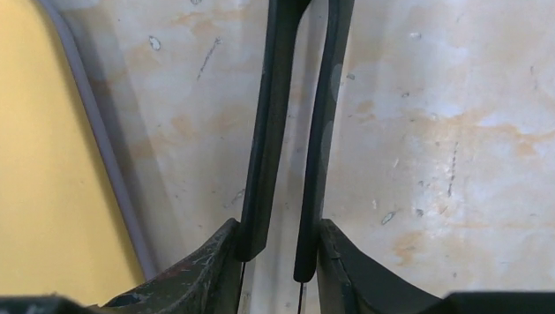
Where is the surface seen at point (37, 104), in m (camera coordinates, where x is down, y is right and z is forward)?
(-0.020, -0.093, 0.151)

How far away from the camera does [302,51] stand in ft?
0.487

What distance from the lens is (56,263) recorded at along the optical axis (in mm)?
158

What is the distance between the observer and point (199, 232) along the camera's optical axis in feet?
0.523

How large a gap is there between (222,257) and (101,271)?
0.078m

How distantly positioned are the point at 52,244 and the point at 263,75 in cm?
11.0

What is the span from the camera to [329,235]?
0.120 metres

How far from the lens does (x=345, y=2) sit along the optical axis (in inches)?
5.63

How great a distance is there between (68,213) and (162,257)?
4.1 centimetres

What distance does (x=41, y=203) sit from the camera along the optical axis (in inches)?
6.12

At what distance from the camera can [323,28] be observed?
0.147m

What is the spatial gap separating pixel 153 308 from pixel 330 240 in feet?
0.202

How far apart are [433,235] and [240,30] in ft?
0.367

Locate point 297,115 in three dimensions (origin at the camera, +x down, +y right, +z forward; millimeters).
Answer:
(-16, 8, 151)

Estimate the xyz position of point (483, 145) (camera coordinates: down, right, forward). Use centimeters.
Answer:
(-0.5, 8.1, 14.6)

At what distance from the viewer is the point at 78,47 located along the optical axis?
0.156 m

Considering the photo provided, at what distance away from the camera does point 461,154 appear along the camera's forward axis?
14.7cm

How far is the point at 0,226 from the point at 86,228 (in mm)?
37
